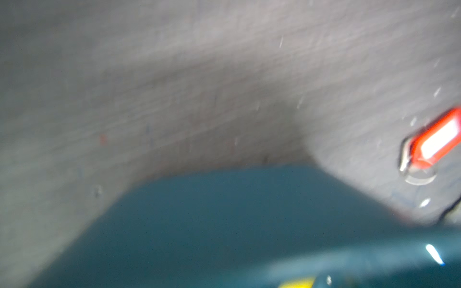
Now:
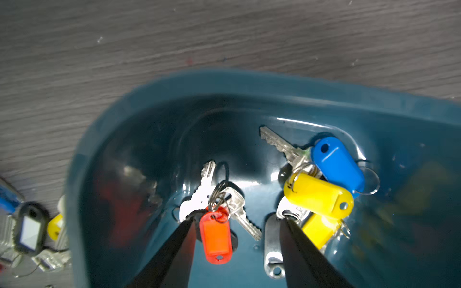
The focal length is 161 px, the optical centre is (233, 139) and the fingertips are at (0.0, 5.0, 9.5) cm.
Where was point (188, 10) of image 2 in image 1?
[86, 86]
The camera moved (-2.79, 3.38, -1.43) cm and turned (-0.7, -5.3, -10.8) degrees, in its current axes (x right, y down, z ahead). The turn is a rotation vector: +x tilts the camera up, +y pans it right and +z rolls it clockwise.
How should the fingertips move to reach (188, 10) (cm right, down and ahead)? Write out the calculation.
In image 1: (86, 86)
Lens distortion: small
Without the rotation = (86, 86) rotated by (0.7, 5.3, 10.8) degrees = (122, 64)
Shift in x = 122 - 188 = -66 px
Pixels from centre = 122 - 233 = -111 px
Depth = (focal length * move right - pixels from centre * move ahead) / shift = (161 * (-2.79) - (-111) * (-1.43)) / (-66) = (-449.19 - 158.73) / (-66) = -607.92 / (-66) = 9.2 cm
Right of the camera ≈ -2.6 cm
Down from the camera ≈ -6.9 cm
From the fingertips = (right, down, depth) - fingertips = (-2.6, -6.9, 9.2) - (0.0, 5.0, 9.5) = (-2.6, -11.9, -0.3) cm
Would closing now pinch that exact spot? no
